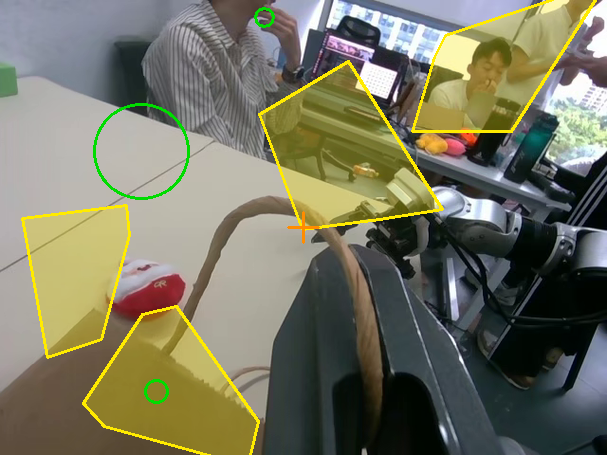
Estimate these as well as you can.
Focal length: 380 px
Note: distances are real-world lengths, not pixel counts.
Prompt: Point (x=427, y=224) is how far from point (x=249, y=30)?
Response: I get 93.8 cm.

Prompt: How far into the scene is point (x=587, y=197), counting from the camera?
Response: That's 114.2 cm.

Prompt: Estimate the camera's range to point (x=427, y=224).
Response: Roughly 41.8 cm from the viewpoint.

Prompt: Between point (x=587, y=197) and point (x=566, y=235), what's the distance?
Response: Estimated: 92.1 cm.

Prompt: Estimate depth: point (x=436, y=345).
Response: 6.2 cm or so.

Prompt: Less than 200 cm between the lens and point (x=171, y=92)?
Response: yes

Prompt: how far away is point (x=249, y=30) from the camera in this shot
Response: Looks like 109.5 cm.

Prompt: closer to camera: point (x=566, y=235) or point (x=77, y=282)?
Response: Point (x=77, y=282), it seems.

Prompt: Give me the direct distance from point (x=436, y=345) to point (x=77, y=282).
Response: I'd say 36.5 cm.

